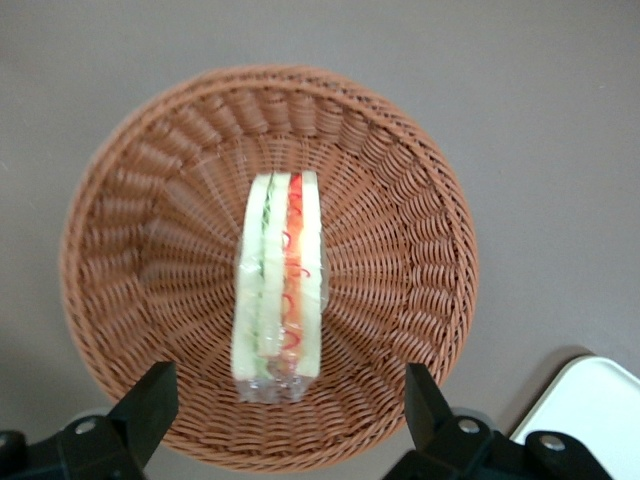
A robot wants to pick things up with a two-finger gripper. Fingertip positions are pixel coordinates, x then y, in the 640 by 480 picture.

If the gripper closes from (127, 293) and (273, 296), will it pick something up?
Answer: No

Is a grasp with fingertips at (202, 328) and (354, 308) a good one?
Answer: Yes

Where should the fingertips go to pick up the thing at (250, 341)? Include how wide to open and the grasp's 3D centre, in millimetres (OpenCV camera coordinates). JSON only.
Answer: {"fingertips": [[211, 299], [353, 283]], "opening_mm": 85, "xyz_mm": [-24, 28, 232]}

